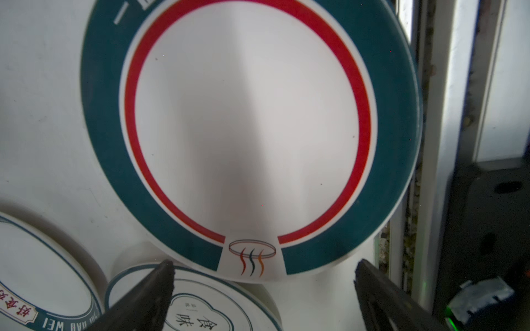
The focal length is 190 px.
(1) vertical gripper-frame offset to the red-ringed plate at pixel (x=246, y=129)?
Solution: 0.06 m up relative to the gripper axis.
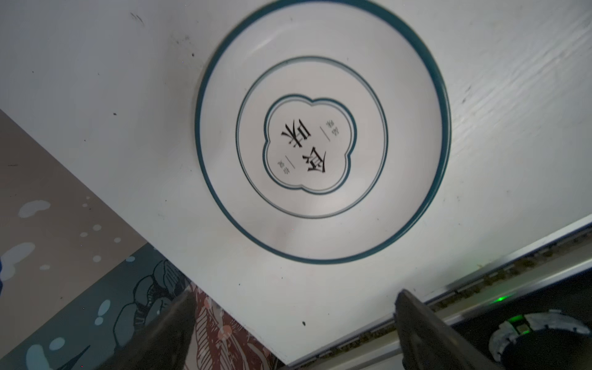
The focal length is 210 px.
(2) vertical gripper-frame offset to the quatrefoil plate at pixel (x=322, y=131)?
Solution: 0.05 m up relative to the gripper axis.
